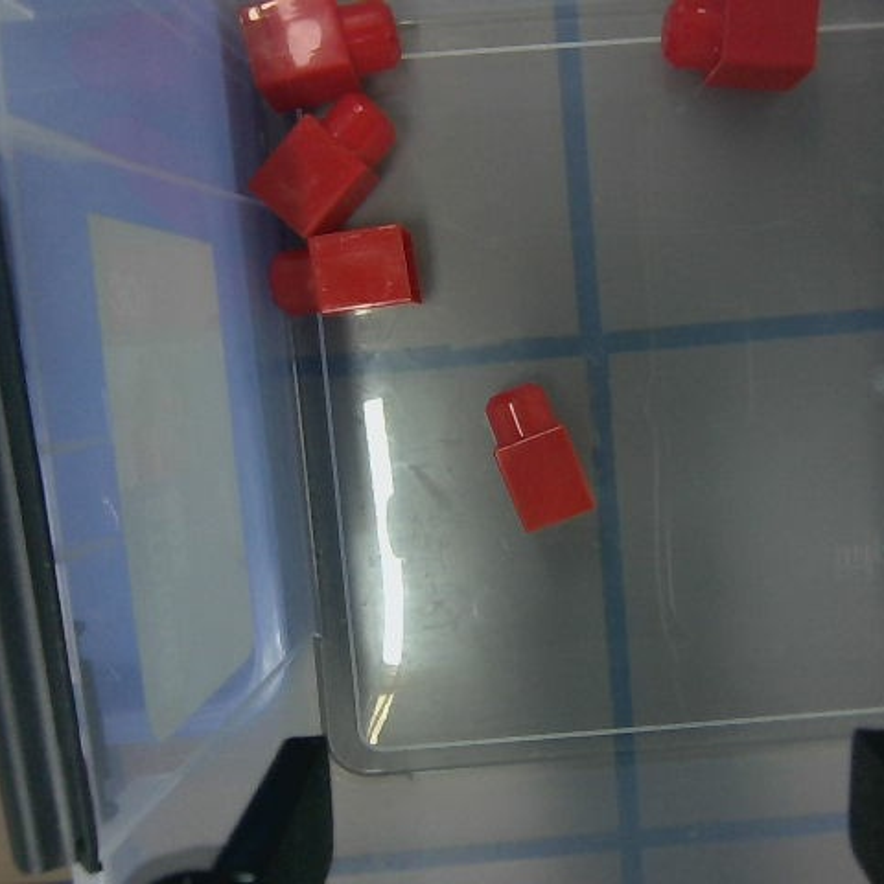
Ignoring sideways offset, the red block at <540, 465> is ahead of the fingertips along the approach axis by 19.2 centimetres.
